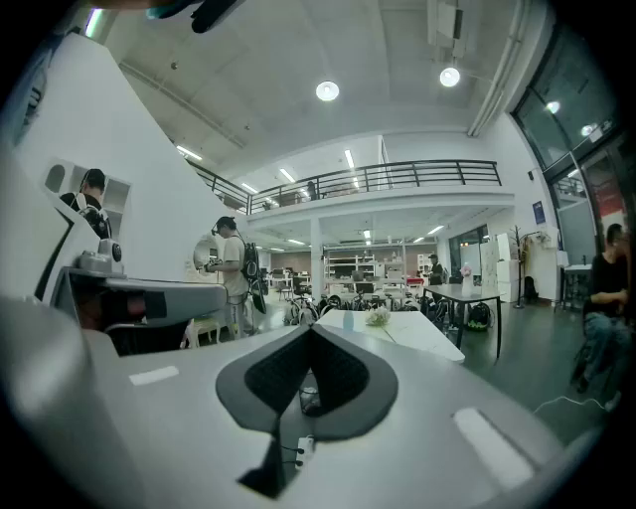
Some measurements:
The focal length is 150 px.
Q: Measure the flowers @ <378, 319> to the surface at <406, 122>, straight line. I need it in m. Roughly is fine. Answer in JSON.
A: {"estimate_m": 5.1}
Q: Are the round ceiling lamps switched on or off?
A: Switched on
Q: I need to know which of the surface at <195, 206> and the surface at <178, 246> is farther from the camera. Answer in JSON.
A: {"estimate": "surface at <195, 206>"}
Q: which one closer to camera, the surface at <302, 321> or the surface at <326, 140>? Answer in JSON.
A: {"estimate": "surface at <302, 321>"}
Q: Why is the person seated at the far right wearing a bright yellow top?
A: Their top is black, not yellow.
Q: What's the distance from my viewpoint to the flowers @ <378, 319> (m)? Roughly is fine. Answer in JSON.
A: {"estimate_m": 0.8}
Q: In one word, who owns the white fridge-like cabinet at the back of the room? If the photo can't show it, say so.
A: Unknown
